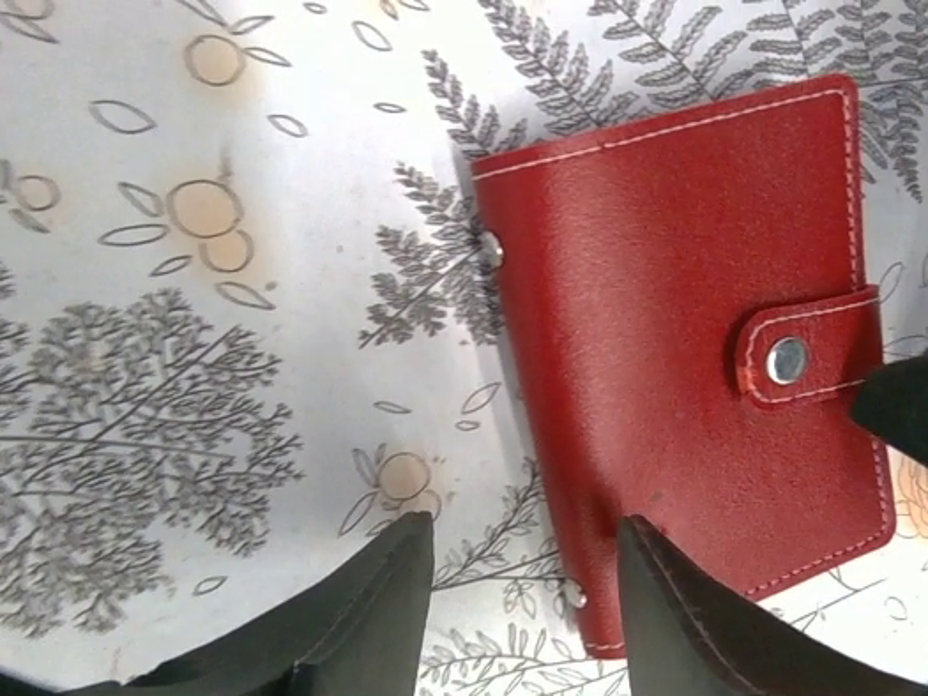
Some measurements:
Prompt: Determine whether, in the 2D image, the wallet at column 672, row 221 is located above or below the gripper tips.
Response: above

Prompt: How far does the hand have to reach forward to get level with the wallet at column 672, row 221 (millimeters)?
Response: 39 millimeters

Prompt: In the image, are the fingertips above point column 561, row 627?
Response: yes

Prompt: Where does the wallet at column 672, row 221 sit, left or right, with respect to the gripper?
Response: right

